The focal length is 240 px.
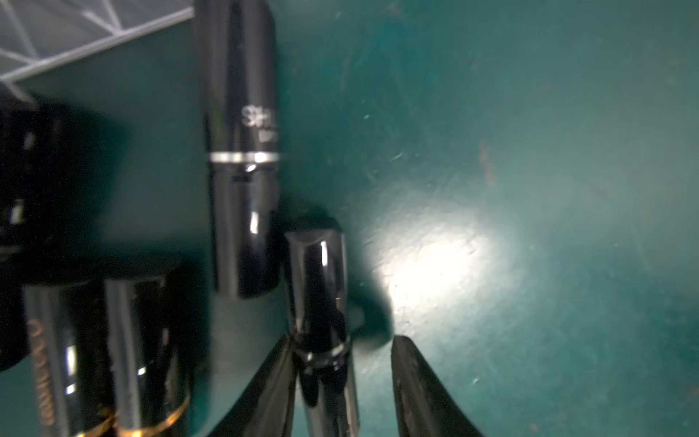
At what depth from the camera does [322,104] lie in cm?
7.9

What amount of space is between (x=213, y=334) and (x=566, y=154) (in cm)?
14.8

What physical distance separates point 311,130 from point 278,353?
6.9cm

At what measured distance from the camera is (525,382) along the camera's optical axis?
0.116m

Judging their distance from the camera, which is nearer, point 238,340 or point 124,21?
point 124,21

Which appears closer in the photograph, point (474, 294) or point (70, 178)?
point (70, 178)

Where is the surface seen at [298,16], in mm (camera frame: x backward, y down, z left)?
(-73, -54, 14)

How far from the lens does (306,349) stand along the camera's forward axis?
7.4 centimetres

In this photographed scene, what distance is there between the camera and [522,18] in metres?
0.081

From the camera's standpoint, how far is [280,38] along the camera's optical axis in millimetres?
73

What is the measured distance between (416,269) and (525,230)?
0.154ft

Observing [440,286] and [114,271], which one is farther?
[440,286]

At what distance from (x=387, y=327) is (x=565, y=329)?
8.5cm

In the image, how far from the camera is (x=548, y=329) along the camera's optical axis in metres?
0.111

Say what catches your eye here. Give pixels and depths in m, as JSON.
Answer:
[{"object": "worktop", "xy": [530, 189], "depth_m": 0.095}]

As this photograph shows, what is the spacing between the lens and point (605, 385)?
0.123 metres

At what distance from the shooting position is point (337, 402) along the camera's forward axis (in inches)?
3.07

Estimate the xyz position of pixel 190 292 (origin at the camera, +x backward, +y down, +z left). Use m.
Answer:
(-0.087, 0.027, 0.055)
